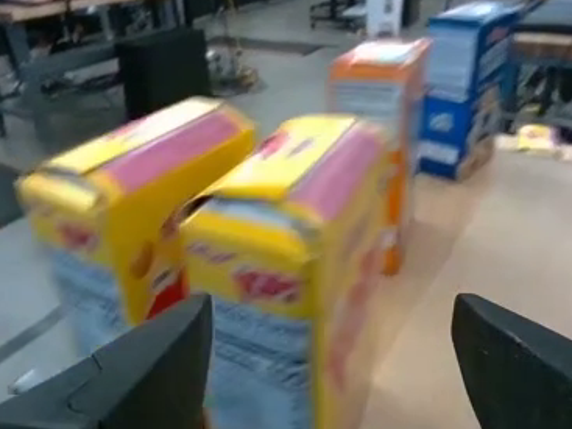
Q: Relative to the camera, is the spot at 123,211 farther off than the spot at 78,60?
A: no
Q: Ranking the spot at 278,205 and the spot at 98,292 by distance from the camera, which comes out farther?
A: the spot at 98,292
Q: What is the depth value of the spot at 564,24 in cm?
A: 153 cm
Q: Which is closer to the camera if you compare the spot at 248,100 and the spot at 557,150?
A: the spot at 557,150
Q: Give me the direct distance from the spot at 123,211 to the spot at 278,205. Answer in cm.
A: 5 cm
